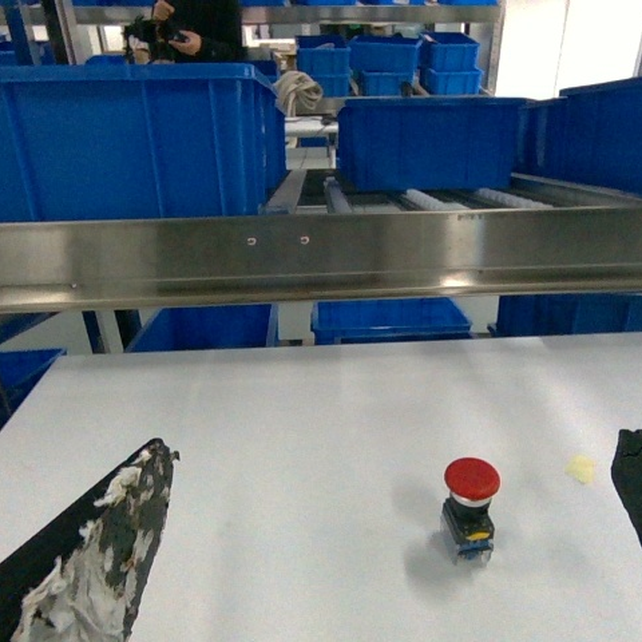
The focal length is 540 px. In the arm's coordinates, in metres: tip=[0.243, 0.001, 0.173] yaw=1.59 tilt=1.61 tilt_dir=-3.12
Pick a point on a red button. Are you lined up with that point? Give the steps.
Red button: pixel (470, 506)
Spot straight below the gripper: below the image
Offset right in the image ≈ 0.070 m
Offset up in the image ≈ 0.187 m
Image right, in the arm's axes = (cos(yaw), sin(yaw)) = (cos(1.59), sin(1.59)) = (-0.019, 1.000)
Image up, in the arm's axes = (-sin(yaw), cos(yaw)) = (-1.000, -0.019)
Move = offset right * image right + offset up * image up = 0.070 * (-0.019, 1.000) + 0.187 * (-1.000, -0.019) = (-0.188, 0.066) m
Target = tip + move = (0.243, 0.001) + (-0.188, 0.066) = (0.055, 0.067) m
Length of the move = sqrt((-0.188)^2 + 0.066^2) = 0.199 m
Lined up (within 0.02 m)? 0.199 >= 0.02, so no
